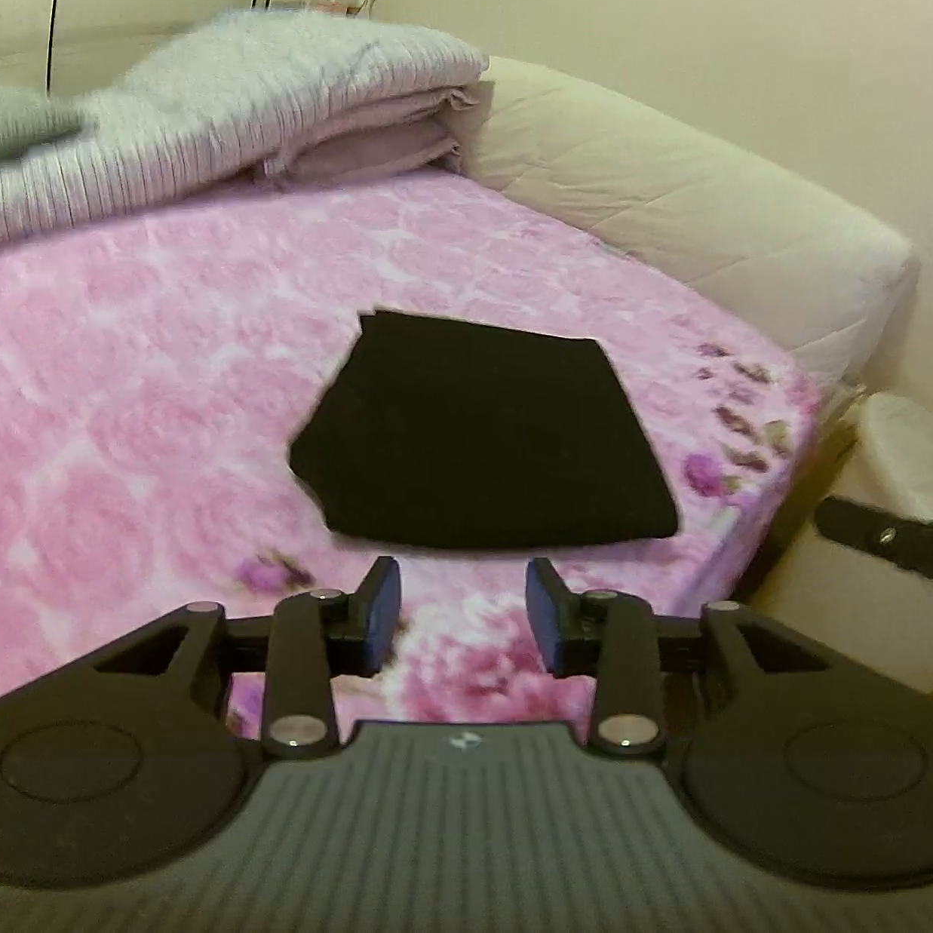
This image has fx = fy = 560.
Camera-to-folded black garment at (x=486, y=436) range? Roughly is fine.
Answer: 408 millimeters
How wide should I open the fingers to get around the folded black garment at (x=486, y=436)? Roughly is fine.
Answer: 270 millimeters
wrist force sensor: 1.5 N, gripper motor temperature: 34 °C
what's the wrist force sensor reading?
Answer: the wrist force sensor reads 1.5 N.
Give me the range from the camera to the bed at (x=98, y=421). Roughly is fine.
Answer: 407 millimeters
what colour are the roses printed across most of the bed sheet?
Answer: pink
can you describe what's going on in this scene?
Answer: a gripper is pointed at a bed with a floral sheet, where a flat, dark folded piece of fabric is lying. behind it there's a folded striped quilt or blanket, and a pale padded edge runs along the wall on the right. a pale object with a dark strap-like piece is partly visible beside the bed.
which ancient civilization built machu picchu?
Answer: machu picchu was built by the inca.
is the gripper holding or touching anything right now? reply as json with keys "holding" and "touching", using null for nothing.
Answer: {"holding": null, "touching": null}
